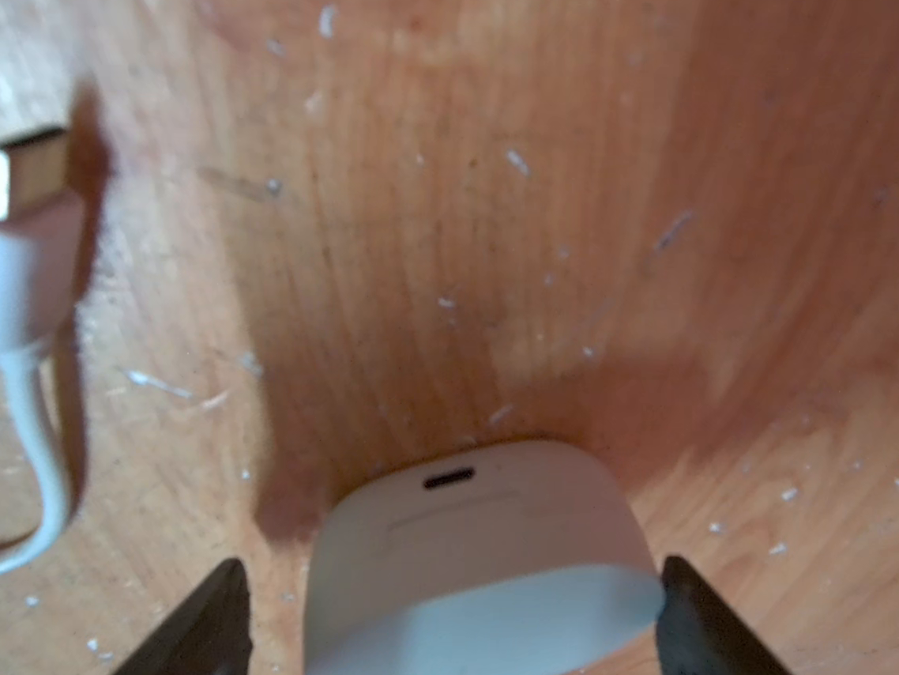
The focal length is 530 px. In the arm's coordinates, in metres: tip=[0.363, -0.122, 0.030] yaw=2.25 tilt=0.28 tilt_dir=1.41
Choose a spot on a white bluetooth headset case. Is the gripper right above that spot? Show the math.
White bluetooth headset case: pixel (468, 563)
Spot straight below the gripper: (448, 583)
Offset right in the picture ~ 0.001 m
Offset up in the picture ~ 0.022 m
Picture right, in the arm's axes = (cos(yaw), sin(yaw)) = (cos(2.25), sin(2.25)) = (-0.628, 0.778)
Picture up, in the arm's axes = (-sin(yaw), cos(yaw)) = (-0.778, -0.628)
Move = offset right * picture right + offset up * picture up = 0.001 * (-0.628, 0.778) + 0.022 * (-0.778, -0.628) = (-0.018, -0.013) m
Goal = tip + move = (0.363, -0.122) + (-0.018, -0.013) = (0.345, -0.135) m
Length of the move = sqrt((-0.018)**2 + (-0.013)**2) = 0.022 m
Lined up (within 0.02 m)? 0.022 >= 0.02, so no
